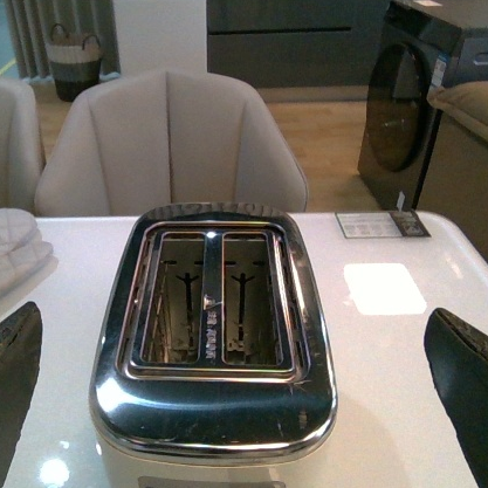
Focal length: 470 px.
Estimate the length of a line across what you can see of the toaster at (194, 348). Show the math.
Real span ≈ 14.9 cm
Opposite edges: (97, 348), (329, 348)
Span in pixels = 329 - 97 = 232 px
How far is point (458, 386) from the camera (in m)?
0.089
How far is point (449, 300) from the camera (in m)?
0.607
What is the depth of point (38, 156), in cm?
88.1
